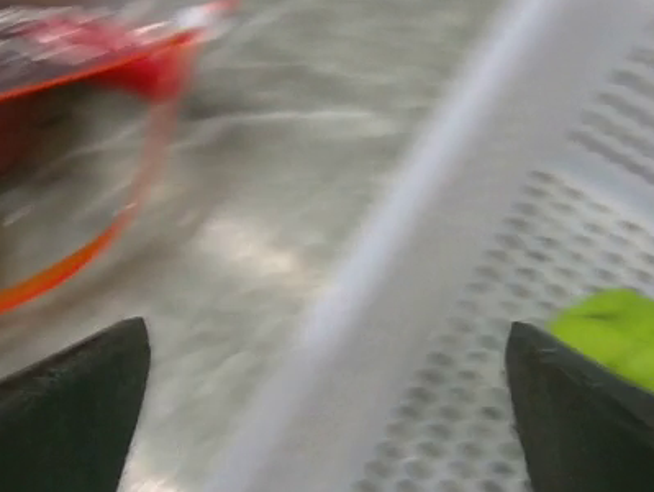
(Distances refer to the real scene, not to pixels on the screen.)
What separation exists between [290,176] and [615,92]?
153 millimetres

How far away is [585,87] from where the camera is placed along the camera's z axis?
0.901 ft

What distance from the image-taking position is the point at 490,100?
222mm

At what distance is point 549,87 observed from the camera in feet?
0.873

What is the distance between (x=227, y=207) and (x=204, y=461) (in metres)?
0.120

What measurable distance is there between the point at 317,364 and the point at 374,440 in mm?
107

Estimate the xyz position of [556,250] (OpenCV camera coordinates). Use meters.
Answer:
(0.113, 0.002, 0.312)

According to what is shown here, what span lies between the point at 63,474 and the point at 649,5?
0.789ft

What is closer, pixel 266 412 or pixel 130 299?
pixel 266 412

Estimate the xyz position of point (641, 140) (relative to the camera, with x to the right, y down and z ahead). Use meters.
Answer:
(0.141, -0.047, 0.285)

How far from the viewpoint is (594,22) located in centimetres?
24.3

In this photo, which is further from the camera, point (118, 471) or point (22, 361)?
point (22, 361)

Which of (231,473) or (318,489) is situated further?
(318,489)

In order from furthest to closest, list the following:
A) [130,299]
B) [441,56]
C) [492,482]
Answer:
1. [441,56]
2. [130,299]
3. [492,482]

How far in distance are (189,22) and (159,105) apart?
0.082 metres

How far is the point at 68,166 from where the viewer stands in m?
0.326

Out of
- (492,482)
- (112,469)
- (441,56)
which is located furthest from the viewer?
(441,56)

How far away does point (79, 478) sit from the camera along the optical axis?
0.371 ft

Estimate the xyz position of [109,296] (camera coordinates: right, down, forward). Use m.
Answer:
(-0.104, 0.024, 0.310)

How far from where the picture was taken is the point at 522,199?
1.047ft

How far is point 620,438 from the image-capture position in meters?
0.084

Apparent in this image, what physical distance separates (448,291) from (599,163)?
9.7 cm

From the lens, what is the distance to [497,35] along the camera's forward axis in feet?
0.742
